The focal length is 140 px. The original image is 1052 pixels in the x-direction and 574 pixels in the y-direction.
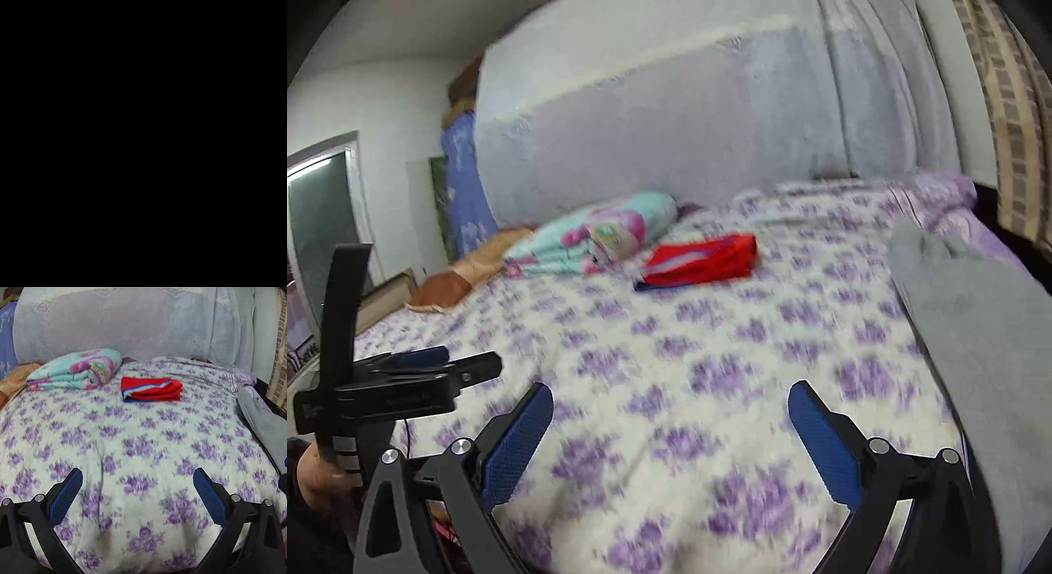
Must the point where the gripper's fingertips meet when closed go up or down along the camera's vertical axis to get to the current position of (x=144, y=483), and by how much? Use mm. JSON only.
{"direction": "down", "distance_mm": 38}

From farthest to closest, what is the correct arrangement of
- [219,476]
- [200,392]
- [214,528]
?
[200,392] > [219,476] > [214,528]

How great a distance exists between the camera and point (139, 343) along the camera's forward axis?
747mm

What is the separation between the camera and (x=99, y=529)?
120 millimetres

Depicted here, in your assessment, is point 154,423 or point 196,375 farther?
point 196,375

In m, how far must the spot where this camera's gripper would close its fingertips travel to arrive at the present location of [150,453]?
0.106

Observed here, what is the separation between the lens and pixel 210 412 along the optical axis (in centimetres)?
42.2

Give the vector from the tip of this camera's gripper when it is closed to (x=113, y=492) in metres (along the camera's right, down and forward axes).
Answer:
(-0.033, 0.045, 0.033)

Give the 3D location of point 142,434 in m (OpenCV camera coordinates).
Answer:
(-0.003, 0.008, 0.280)

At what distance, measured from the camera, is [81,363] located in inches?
17.37

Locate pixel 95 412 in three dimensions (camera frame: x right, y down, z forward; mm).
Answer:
(-120, -47, 324)

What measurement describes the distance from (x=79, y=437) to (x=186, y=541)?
0.790 feet

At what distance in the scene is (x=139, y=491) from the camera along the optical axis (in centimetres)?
17.0

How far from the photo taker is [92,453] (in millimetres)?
213

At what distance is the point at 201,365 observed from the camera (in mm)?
747

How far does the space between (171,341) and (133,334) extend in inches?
9.53

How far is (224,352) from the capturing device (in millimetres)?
717

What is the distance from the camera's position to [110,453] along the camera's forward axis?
0.220m

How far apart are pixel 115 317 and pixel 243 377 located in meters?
0.926

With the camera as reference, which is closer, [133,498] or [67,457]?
[133,498]

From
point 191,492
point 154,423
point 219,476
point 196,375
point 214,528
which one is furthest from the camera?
point 196,375

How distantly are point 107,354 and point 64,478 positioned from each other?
0.638m

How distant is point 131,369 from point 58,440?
0.657 meters

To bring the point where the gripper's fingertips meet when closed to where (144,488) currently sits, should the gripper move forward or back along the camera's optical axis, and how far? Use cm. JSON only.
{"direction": "forward", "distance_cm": 4.5}

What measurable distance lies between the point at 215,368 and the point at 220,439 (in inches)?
27.17

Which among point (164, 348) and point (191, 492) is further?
point (164, 348)

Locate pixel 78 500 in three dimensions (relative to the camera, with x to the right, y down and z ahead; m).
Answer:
(-0.081, 0.088, 0.141)
